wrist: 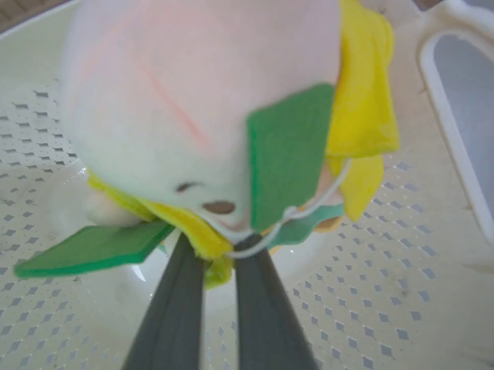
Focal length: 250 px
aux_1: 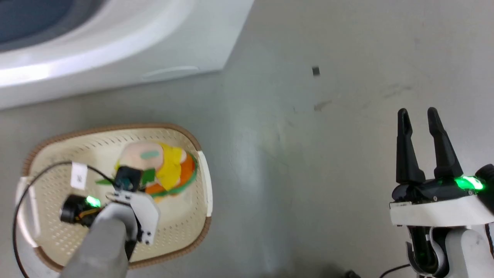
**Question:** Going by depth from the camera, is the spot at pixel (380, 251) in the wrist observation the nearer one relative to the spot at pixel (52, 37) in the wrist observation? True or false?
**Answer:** false

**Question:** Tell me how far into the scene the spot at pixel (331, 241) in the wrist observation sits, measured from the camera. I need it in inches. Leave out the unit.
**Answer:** 9.4

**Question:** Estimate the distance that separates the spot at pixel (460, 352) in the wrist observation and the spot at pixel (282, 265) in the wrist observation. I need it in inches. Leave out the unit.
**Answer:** 5.5

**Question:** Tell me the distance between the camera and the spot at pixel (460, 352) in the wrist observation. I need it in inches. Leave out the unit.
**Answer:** 4.9

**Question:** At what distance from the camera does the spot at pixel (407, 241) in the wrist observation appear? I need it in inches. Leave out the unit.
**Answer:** 6.2

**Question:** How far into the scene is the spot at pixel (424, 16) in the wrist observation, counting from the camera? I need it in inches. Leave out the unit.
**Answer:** 3.7

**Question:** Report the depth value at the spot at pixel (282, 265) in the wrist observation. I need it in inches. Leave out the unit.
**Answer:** 9.7

